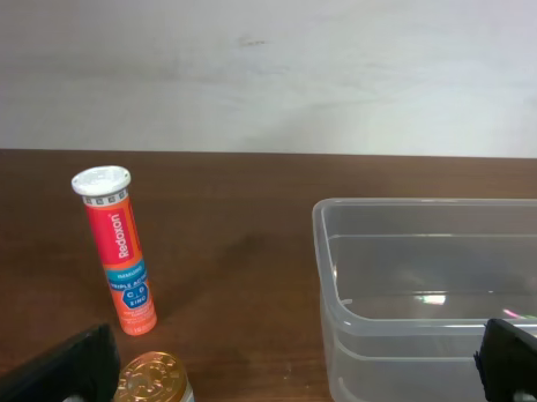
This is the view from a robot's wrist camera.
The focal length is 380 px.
The lateral offset of the gold-lidded jar at (154, 393) from the gripper fingertips is 8 centimetres to the left.
Centering the tool tip on the container at (435, 265) calls for a sideways translation of 12 centimetres to the right.
Counting only the direction the gripper points, the gold-lidded jar at (154, 393) is ahead of the jaw tips by 7 centimetres.
For the arm to point straight at the gold-lidded jar at (154, 393), its up/down shift in the gripper's own frame is 11 centimetres down.
